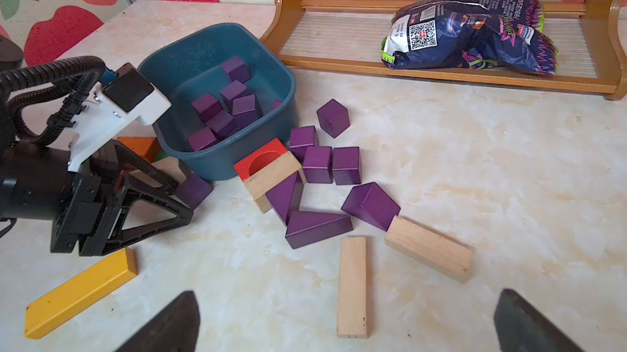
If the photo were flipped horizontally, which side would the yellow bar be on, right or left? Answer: right
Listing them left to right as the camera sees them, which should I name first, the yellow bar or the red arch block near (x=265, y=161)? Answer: the yellow bar
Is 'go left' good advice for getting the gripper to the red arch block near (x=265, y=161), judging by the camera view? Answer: yes
